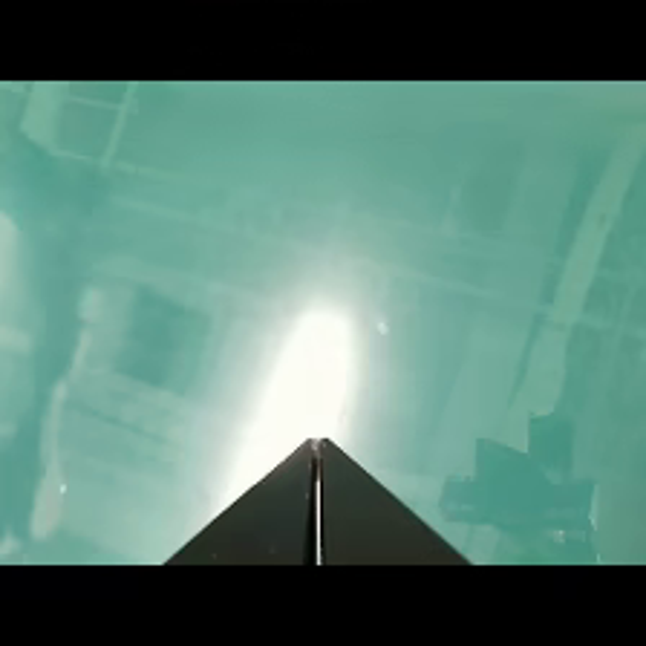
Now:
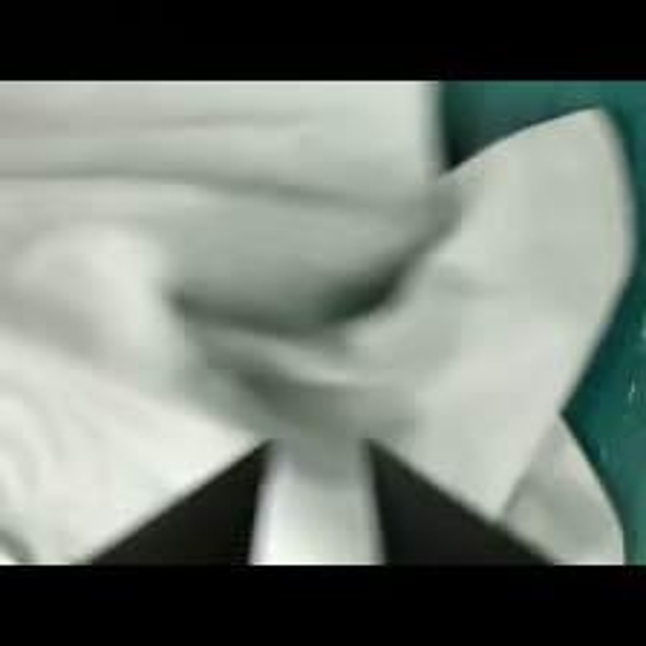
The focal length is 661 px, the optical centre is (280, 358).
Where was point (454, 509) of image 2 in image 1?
on the gripper
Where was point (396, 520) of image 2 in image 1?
on the gripper
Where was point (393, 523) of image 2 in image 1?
on the gripper
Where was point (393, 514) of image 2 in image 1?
on the gripper
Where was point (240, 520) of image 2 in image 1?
on the gripper
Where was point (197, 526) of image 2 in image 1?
on the gripper
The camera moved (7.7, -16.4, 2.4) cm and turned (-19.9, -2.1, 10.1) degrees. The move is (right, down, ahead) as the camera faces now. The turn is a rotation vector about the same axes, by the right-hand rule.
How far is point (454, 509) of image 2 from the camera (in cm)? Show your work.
Match in image 1: it moves with the camera, so can't triangulate
Estimated depth ~ 12.6 cm
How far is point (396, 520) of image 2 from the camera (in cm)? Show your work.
Match in image 1: it moves with the camera, so can't triangulate
Estimated depth ~ 13.9 cm
